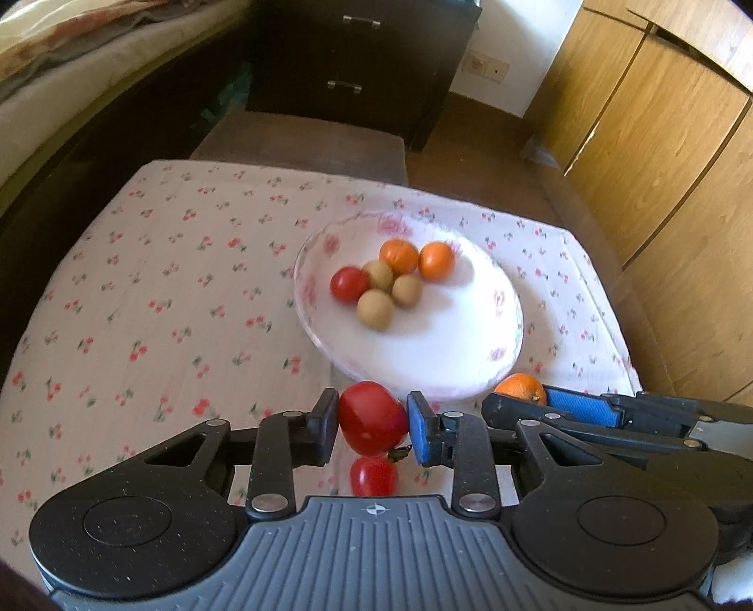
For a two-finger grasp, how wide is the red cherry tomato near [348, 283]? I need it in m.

The red cherry tomato near [348, 283]: about 0.029 m.

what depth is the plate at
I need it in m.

Maybe 0.270 m.

